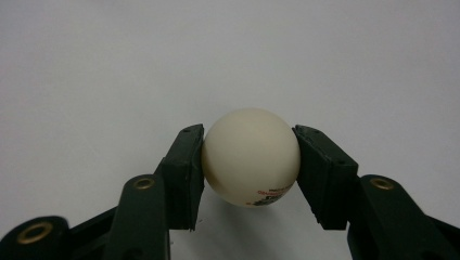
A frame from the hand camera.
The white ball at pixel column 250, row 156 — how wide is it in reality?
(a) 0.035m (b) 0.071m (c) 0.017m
a
